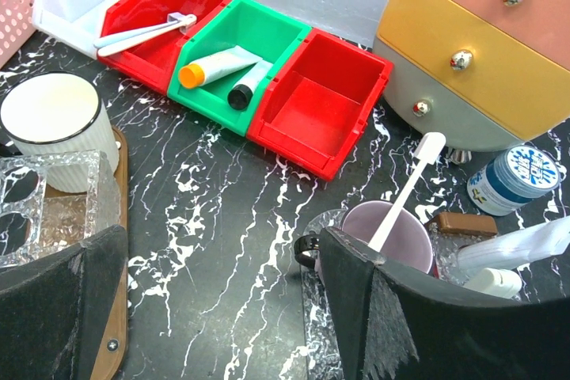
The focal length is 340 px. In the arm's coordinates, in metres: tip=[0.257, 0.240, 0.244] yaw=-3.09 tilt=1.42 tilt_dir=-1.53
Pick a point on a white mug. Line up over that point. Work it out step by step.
White mug: pixel (52, 114)
Spot straight below the gripper: (216, 329)
Gap right in the picture ≈ -0.152 m
Gap up in the picture ≈ 0.158 m
Picture right, in the arm's axes = (cos(yaw), sin(yaw)) = (cos(-3.09), sin(-3.09)) = (-0.999, -0.052)
Picture up, in the arm's axes = (-sin(yaw), cos(yaw)) = (0.052, -0.999)
Move = gap right × picture right + gap up × picture up = -0.152 × (-0.999, -0.052) + 0.158 × (0.052, -0.999) = (0.160, -0.150) m
Goal = tip + move = (0.257, 0.240) + (0.160, -0.150) = (0.417, 0.090) m
Length of the move = √(0.160² + (-0.150)²) = 0.219 m
Lined up already (within 0.02 m)? 0.219 ≥ 0.02, so no
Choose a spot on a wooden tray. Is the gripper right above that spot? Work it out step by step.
Wooden tray: pixel (111, 354)
Spot straight below the gripper: (216, 329)
Gap right in the picture ≈ -0.093 m
Gap up in the picture ≈ -0.026 m
Picture right, in the arm's axes = (cos(yaw), sin(yaw)) = (cos(-3.09), sin(-3.09)) = (-0.999, -0.052)
Picture up, in the arm's axes = (-sin(yaw), cos(yaw)) = (0.052, -0.999)
Move = gap right × picture right + gap up × picture up = -0.093 × (-0.999, -0.052) + (-0.026) × (0.052, -0.999) = (0.092, 0.031) m
Goal = tip + move = (0.257, 0.240) + (0.092, 0.031) = (0.349, 0.271) m
Length of the move = √(0.092² + 0.031²) = 0.097 m
Lined up (within 0.02 m)? 0.097 ≥ 0.02, so no
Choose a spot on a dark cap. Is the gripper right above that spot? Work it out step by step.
Dark cap: pixel (239, 96)
Spot straight below the gripper: (216, 329)
Gap right in the picture ≈ 0.021 m
Gap up in the picture ≈ 0.252 m
Picture right, in the arm's axes = (cos(yaw), sin(yaw)) = (cos(-3.09), sin(-3.09)) = (-0.999, -0.052)
Picture up, in the arm's axes = (-sin(yaw), cos(yaw)) = (0.052, -0.999)
Move = gap right × picture right + gap up × picture up = 0.021 × (-0.999, -0.052) + 0.252 × (0.052, -0.999) = (-0.008, -0.253) m
Goal = tip + move = (0.257, 0.240) + (-0.008, -0.253) = (0.249, -0.013) m
Length of the move = √((-0.008)² + (-0.253)²) = 0.253 m
Lined up (within 0.02 m)? 0.253 ≥ 0.02, so no
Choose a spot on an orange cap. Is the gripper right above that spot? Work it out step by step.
Orange cap: pixel (190, 75)
Spot straight below the gripper: (216, 329)
Gap right in the picture ≈ -0.040 m
Gap up in the picture ≈ 0.278 m
Picture right, in the arm's axes = (cos(yaw), sin(yaw)) = (cos(-3.09), sin(-3.09)) = (-0.999, -0.052)
Picture up, in the arm's axes = (-sin(yaw), cos(yaw)) = (0.052, -0.999)
Move = gap right × picture right + gap up × picture up = -0.040 × (-0.999, -0.052) + 0.278 × (0.052, -0.999) = (0.054, -0.276) m
Goal = tip + move = (0.257, 0.240) + (0.054, -0.276) = (0.311, -0.036) m
Length of the move = √(0.054² + (-0.276)²) = 0.281 m
Lined up (within 0.02 m)? 0.281 ≥ 0.02, so no
